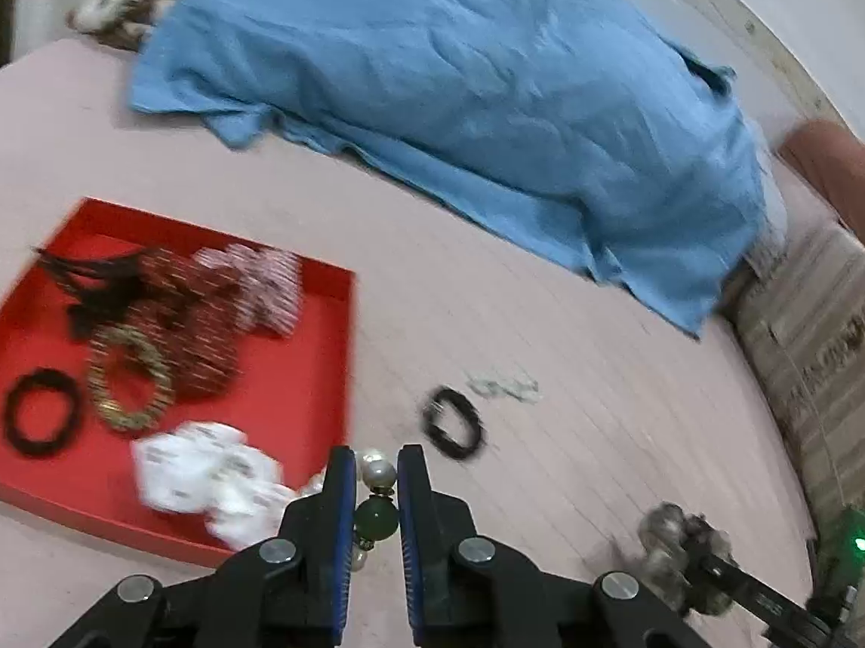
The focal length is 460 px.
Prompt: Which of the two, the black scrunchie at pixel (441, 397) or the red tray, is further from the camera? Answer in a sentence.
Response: The black scrunchie is the farther one.

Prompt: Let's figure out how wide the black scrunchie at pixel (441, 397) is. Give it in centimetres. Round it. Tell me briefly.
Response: The black scrunchie at pixel (441, 397): about 5 cm.

